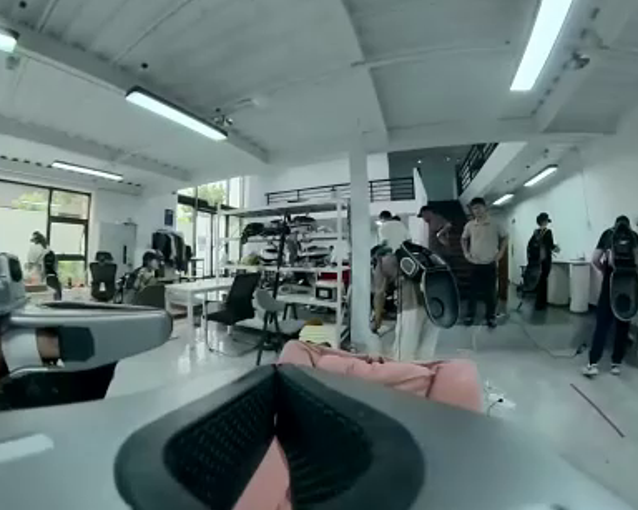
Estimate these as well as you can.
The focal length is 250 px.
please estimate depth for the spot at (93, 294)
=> 323.7 cm
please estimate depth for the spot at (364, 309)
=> 344.6 cm
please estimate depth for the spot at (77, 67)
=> 119.3 cm
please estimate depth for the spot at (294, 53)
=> 184.3 cm
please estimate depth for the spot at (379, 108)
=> 252.3 cm
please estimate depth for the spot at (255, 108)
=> 266.5 cm
